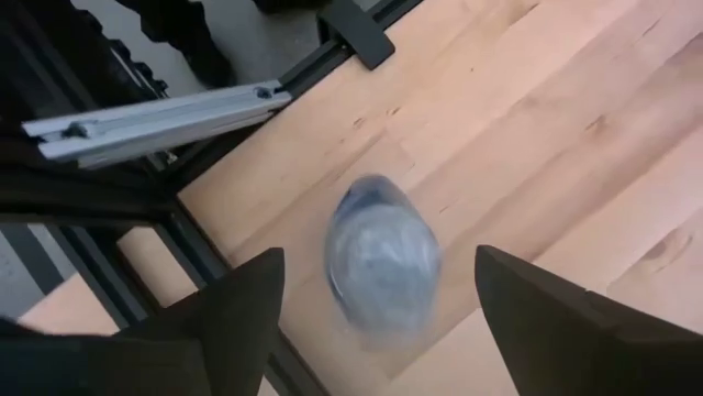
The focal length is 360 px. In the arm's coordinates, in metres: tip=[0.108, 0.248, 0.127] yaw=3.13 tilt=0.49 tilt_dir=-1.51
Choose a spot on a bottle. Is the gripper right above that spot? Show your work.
Bottle: pixel (382, 262)
Going straight down, the gripper lands at: (374, 255)
Gap right in the image ≈ 0.004 m
Gap up in the image ≈ -0.003 m
Image right, in the arm's axes = (cos(yaw), sin(yaw)) = (cos(3.13), sin(3.13)) = (-1.000, 0.012)
Image up, in the arm's axes = (-sin(yaw), cos(yaw)) = (-0.012, -1.000)
Move = gap right × image right + gap up × image up = 0.004 × (-1.000, 0.012) + (-0.003) × (-0.012, -1.000) = (-0.004, 0.003) m
Goal = tip + move = (0.108, 0.248) + (-0.004, 0.003) = (0.104, 0.251) m
Distance to move = √((-0.004)² + 0.003²) = 0.005 m
Lined up (within 0.02 m)? 0.005 < 0.02, so yes
